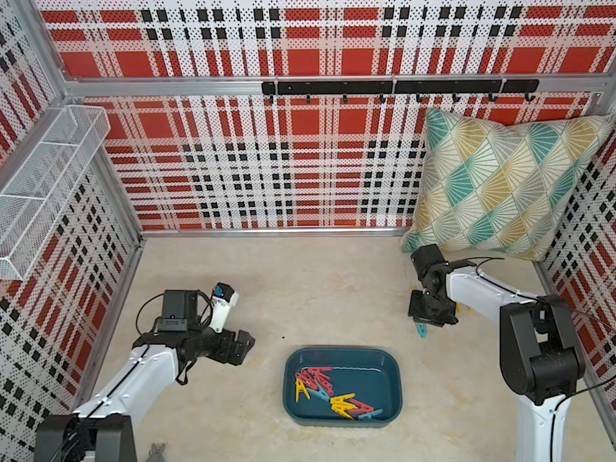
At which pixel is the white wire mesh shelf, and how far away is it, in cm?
(9, 238), 70.5 cm
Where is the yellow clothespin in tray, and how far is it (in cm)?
(340, 404), 89.7 cm
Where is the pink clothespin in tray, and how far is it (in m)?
(313, 377), 0.936 m
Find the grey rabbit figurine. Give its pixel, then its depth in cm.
(155, 460), 81.4 cm
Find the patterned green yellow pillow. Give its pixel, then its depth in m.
(491, 188), 0.964 m
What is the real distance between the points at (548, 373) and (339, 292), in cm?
60.2
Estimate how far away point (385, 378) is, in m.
0.94
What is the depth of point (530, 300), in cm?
60.2
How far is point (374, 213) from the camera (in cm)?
127.8
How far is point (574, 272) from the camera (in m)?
1.09
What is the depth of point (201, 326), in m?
0.80
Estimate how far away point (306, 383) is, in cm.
92.6
